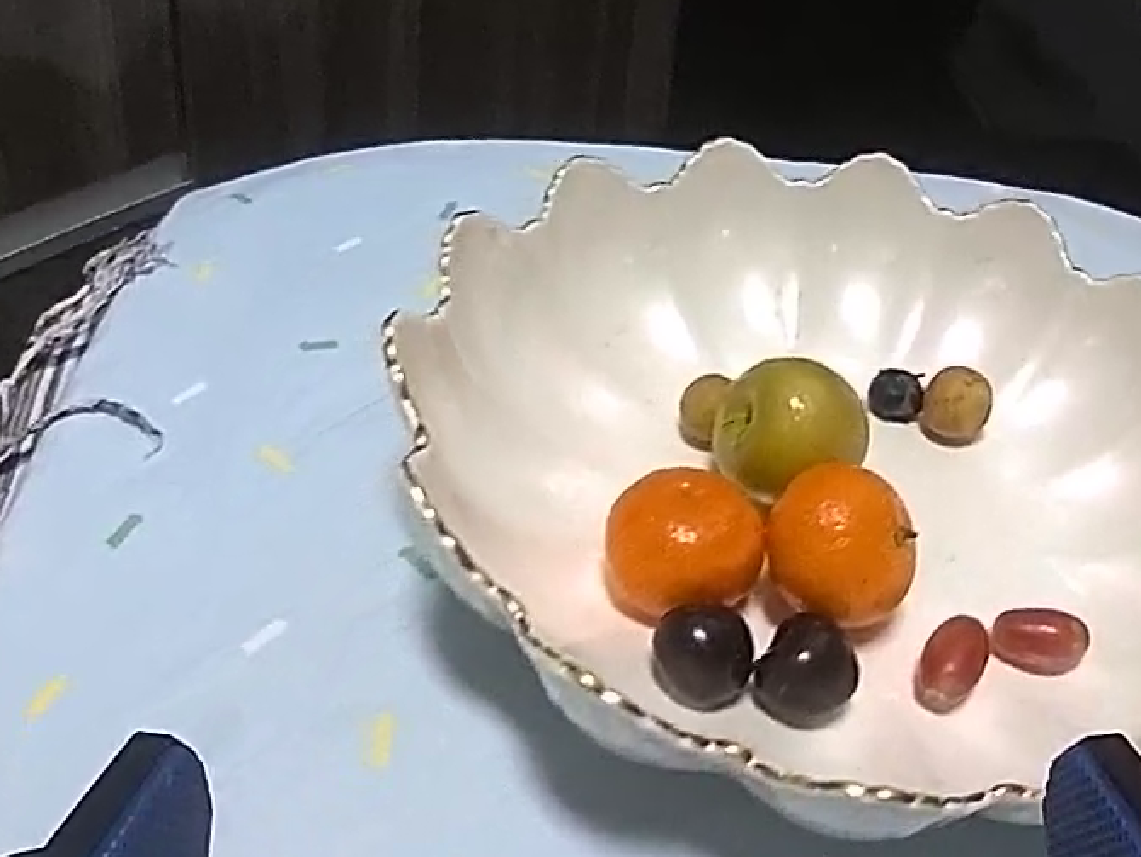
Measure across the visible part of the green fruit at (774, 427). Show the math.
Actual size ≈ 4.8 cm
Endpoints: (710, 453), (856, 395)
Apparent size = √((856 - 710)² + (453 - 395)²) = 157 px
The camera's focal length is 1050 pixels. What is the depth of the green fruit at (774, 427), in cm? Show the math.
Depth = focal length · actual size / apparent size = 1050 · 4.8 / 157 = 32.1 cm
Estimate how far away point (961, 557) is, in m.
0.323
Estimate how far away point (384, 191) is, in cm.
46.8
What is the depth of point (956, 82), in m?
0.632
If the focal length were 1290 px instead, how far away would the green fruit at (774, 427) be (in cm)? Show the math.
Depth = focal length · actual size / apparent size = 1290 · 4.8 / 157 = 39.4 cm
